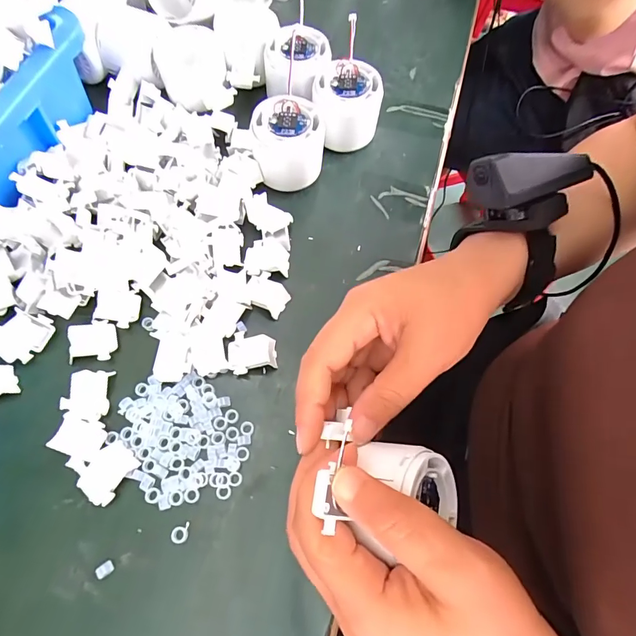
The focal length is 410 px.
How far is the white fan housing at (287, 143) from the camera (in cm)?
33.7
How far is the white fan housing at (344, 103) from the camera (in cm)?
36.0
